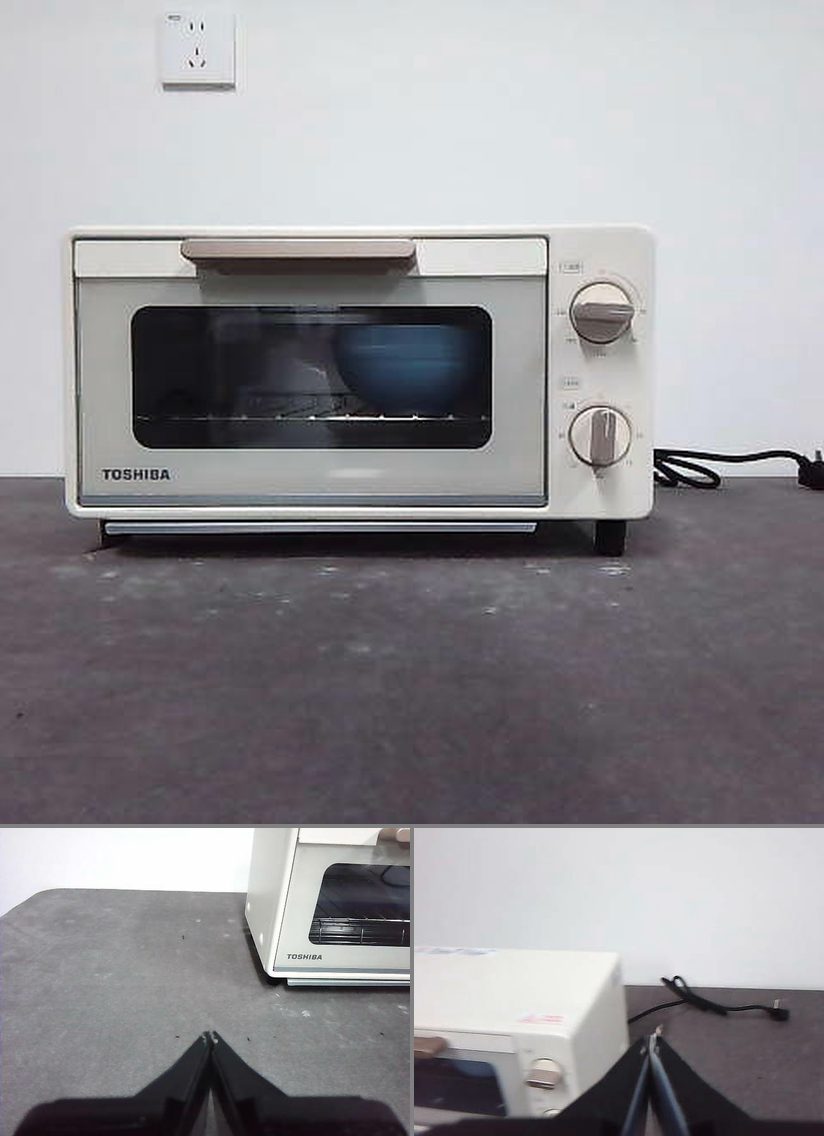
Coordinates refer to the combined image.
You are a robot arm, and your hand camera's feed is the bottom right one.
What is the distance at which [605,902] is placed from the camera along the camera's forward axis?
799 millimetres

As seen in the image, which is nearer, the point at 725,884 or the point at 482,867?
the point at 725,884

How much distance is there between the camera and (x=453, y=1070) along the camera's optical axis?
48.8 cm

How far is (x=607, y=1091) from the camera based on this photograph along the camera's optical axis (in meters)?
0.09

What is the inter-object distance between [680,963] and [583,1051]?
0.46 m

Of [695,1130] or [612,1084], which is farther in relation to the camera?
[612,1084]

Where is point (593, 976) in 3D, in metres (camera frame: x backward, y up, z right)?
(-0.493, 0.007, -0.032)

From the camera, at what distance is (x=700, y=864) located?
72.2 cm

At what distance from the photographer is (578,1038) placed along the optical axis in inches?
16.20

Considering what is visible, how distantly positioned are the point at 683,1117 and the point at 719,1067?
1.869 feet

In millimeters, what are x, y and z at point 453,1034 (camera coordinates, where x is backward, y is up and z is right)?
(-427, -56, -175)

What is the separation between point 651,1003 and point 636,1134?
706mm

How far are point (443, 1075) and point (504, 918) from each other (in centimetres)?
44.8

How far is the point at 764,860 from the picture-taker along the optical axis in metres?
0.69

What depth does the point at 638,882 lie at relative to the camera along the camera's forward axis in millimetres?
763

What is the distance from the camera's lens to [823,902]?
0.71m

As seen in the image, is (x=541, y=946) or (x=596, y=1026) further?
(x=541, y=946)
